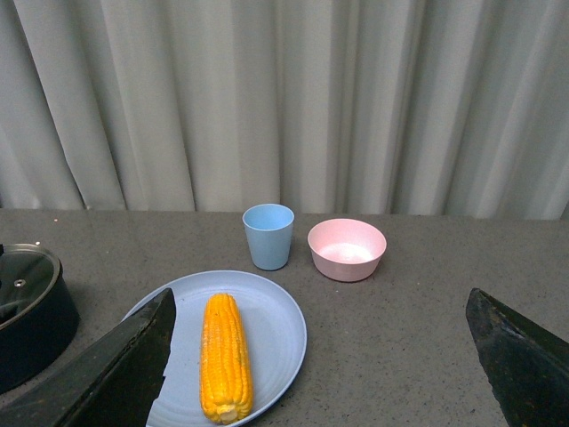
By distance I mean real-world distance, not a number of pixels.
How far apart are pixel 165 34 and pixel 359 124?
364 mm

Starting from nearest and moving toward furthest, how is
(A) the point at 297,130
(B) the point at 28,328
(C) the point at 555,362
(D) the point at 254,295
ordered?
1. (C) the point at 555,362
2. (B) the point at 28,328
3. (D) the point at 254,295
4. (A) the point at 297,130

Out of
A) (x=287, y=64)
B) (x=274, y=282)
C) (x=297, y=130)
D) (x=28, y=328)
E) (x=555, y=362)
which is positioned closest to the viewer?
(x=555, y=362)

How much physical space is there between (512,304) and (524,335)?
49.5cm

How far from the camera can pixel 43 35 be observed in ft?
1.78

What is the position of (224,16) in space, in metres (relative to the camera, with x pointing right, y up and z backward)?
(-0.092, 0.306, -0.534)

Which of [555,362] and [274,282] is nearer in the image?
[555,362]

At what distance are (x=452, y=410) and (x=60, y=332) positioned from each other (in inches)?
17.65

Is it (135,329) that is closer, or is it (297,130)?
(135,329)

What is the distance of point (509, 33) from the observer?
0.56 m

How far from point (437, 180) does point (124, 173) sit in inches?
24.13

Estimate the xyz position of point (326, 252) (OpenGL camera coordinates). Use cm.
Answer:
(6.9, -5.7, -58.9)

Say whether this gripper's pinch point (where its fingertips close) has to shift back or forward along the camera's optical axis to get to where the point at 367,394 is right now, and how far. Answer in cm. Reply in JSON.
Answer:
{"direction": "forward", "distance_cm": 27.4}

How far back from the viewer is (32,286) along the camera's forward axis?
18.04 inches

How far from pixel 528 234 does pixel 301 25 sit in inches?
21.35

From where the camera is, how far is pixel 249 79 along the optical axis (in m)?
0.58

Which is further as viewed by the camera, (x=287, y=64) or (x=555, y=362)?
(x=287, y=64)

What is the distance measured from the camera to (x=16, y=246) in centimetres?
46.3

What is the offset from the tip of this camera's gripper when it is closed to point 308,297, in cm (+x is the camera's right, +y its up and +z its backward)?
(2.6, -9.1, -40.4)

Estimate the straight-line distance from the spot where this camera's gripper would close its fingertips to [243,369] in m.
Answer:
0.29

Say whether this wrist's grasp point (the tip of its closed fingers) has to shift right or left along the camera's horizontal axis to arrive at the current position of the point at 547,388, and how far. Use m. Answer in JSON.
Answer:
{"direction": "right", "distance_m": 0.046}

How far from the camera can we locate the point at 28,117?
24.72 inches

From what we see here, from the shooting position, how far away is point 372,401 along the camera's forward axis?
0.37 meters

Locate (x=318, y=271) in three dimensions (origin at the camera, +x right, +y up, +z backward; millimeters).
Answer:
(53, -84, -553)

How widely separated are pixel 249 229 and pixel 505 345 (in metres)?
0.44

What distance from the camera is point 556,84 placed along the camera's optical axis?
23.12 inches

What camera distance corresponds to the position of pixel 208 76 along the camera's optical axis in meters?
0.59
